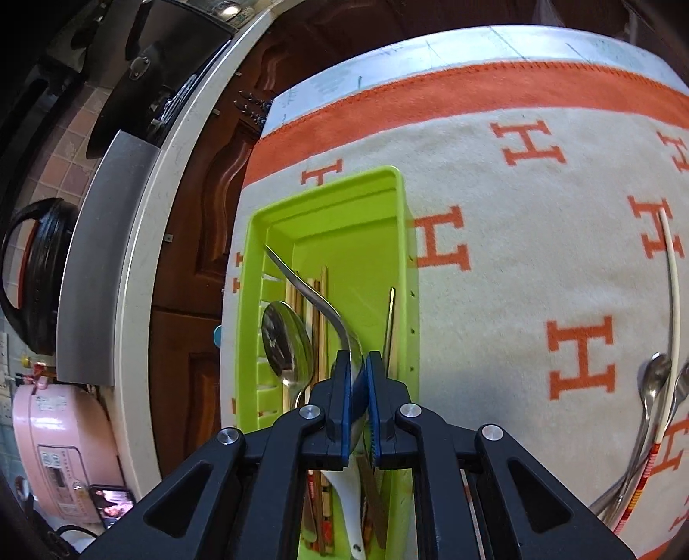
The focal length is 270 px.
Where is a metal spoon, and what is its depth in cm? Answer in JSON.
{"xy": [288, 346], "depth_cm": 16.2}
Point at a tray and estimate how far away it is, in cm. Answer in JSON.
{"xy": [352, 224], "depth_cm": 18.5}
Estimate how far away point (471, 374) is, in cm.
13.5
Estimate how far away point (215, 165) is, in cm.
34.0
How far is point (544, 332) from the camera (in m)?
0.118
